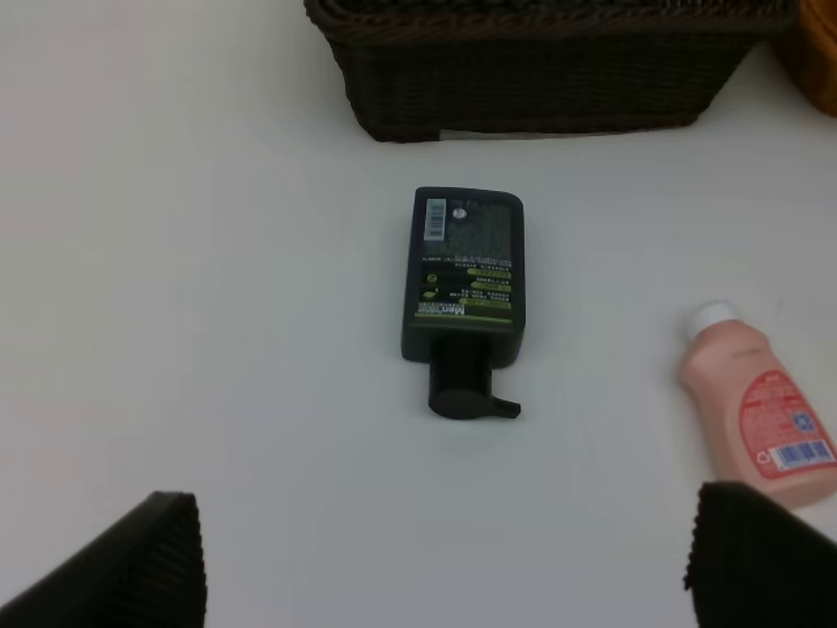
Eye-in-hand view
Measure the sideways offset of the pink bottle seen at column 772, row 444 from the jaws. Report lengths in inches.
6.3 in to the right
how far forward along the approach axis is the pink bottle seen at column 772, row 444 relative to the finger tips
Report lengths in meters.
Around 0.218 m
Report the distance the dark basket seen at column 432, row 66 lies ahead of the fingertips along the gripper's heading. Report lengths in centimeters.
Around 38.8 cm
